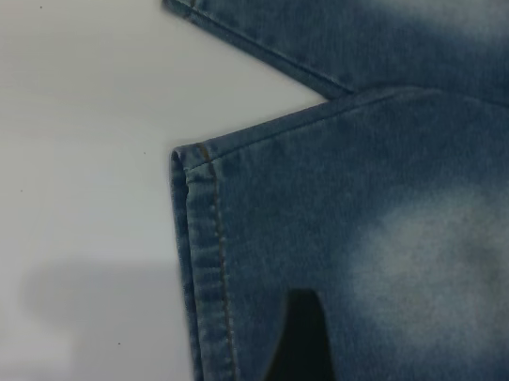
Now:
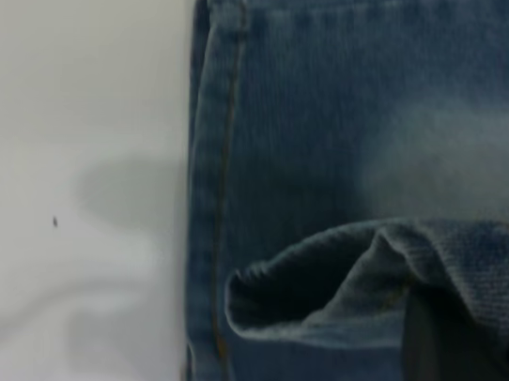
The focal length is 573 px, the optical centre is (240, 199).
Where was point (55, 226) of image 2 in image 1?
out of view
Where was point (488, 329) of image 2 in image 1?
on the gripper
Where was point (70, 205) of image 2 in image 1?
out of view
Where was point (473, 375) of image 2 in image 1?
on the gripper
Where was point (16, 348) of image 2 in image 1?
out of view
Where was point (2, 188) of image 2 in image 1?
out of view
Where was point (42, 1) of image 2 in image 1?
out of view
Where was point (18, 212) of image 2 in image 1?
out of view
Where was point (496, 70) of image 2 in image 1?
out of view
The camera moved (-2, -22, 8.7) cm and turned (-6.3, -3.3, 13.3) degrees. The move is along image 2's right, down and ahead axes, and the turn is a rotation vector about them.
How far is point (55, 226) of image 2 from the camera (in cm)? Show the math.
Same point in image 1: out of view, so can't triangulate
Estimated depth ≈ 24.4 cm
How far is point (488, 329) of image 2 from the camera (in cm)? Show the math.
Same point in image 1: it moves with the camera, so can't triangulate
Estimated depth ≈ 10.6 cm
